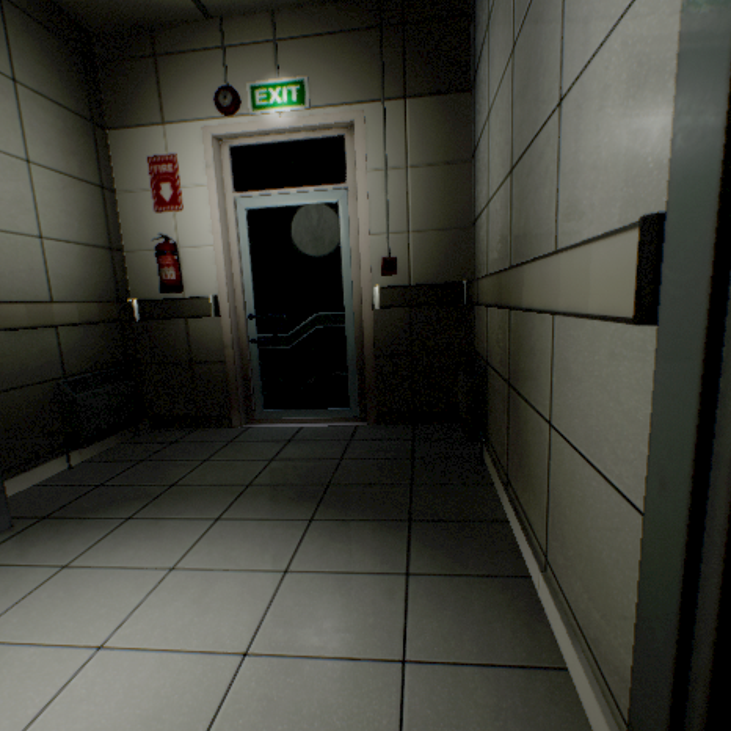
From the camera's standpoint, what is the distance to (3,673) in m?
1.45

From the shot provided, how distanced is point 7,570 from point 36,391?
1.57m

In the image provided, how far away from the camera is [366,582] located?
1.90 metres

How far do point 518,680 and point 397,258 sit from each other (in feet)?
11.1

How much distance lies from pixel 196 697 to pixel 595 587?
3.71 ft

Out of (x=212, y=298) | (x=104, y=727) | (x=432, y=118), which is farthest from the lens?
(x=212, y=298)

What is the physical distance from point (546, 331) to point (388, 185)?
282cm

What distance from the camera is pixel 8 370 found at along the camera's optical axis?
3120mm

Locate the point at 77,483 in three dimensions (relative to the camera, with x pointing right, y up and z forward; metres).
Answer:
(-1.89, -0.78, 3.19)

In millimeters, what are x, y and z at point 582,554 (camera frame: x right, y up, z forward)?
(590, -517, 1341)

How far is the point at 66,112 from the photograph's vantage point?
3.88m

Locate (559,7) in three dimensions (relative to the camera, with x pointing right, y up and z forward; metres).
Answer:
(0.56, 1.04, 1.59)

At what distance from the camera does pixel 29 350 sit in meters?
3.30

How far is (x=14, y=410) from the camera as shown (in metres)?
3.14

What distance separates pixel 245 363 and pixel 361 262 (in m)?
1.40

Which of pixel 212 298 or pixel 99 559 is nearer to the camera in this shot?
pixel 99 559

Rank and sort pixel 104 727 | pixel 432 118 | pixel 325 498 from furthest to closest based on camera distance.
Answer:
1. pixel 432 118
2. pixel 325 498
3. pixel 104 727

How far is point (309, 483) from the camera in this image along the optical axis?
302 cm

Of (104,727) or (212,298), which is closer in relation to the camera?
(104,727)

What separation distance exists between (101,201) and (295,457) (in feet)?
8.83

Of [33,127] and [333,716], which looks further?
[33,127]

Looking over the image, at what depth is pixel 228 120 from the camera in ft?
14.0

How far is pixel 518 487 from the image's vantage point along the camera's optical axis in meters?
2.25
